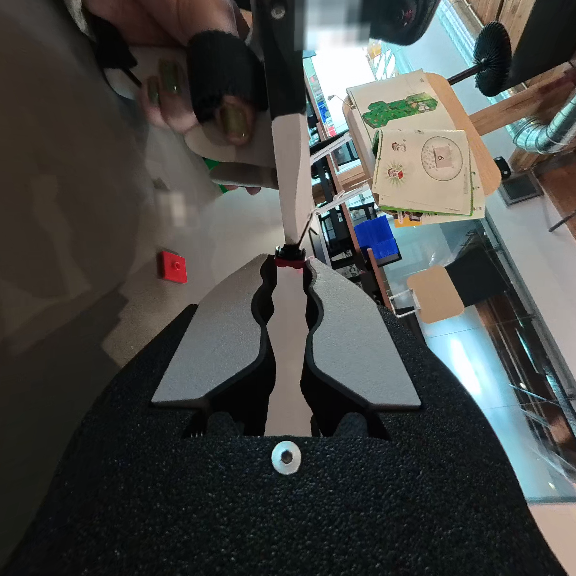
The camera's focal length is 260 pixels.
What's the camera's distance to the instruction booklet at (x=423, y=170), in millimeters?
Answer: 461mm
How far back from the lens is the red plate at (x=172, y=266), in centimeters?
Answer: 14.7cm
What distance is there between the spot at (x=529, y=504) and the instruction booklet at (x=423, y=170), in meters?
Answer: 4.197m
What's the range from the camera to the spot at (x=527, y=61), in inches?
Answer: 83.7in
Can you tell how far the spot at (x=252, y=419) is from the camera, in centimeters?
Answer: 17.4cm
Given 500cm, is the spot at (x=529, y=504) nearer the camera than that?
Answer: Yes
